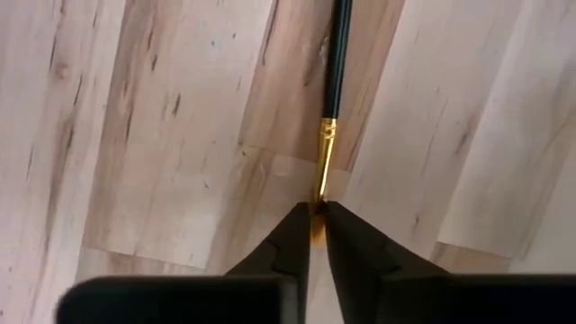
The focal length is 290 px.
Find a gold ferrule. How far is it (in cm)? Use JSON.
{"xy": [328, 121], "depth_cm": 10.4}
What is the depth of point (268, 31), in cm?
9.6
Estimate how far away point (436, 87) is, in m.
0.107
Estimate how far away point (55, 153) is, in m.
0.095
